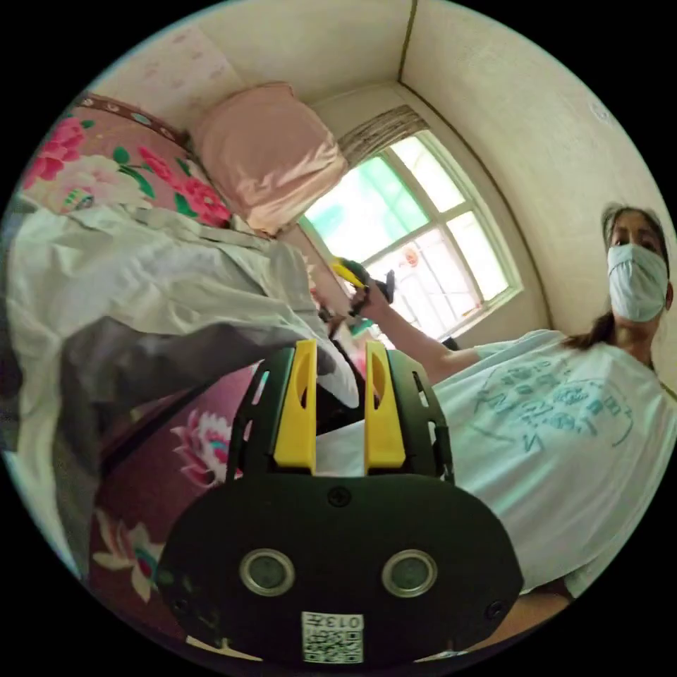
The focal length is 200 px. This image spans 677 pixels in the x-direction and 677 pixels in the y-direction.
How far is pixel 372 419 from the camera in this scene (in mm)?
75

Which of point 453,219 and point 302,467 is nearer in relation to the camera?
point 302,467

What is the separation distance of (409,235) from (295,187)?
1.078m

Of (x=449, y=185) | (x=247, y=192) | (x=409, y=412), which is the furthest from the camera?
(x=449, y=185)

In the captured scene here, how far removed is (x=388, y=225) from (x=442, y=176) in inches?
33.14

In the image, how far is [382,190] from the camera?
1505 mm

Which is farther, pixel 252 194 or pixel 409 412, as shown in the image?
pixel 252 194

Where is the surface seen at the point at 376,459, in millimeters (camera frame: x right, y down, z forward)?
(12, 40, 62)

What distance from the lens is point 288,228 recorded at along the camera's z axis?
145.1 centimetres

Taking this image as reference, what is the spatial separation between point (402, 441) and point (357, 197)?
201.1cm

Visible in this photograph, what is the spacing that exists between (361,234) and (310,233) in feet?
1.512

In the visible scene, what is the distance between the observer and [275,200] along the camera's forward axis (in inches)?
42.17

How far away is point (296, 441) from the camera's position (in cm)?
6.7

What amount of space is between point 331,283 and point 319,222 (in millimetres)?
595

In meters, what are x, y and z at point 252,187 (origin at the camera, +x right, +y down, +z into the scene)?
(-0.546, -0.973, 0.934)

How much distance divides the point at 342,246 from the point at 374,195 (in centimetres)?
58.8

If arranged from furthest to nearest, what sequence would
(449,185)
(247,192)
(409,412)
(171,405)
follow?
(449,185) > (247,192) > (171,405) > (409,412)

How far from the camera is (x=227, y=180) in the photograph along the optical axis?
0.843 meters

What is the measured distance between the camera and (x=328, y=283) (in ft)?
5.280

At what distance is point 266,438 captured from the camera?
0.066m

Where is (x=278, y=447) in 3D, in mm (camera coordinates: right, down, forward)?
(-22, 37, 64)

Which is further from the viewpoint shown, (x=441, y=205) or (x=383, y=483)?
(x=441, y=205)

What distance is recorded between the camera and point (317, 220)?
1.573 meters
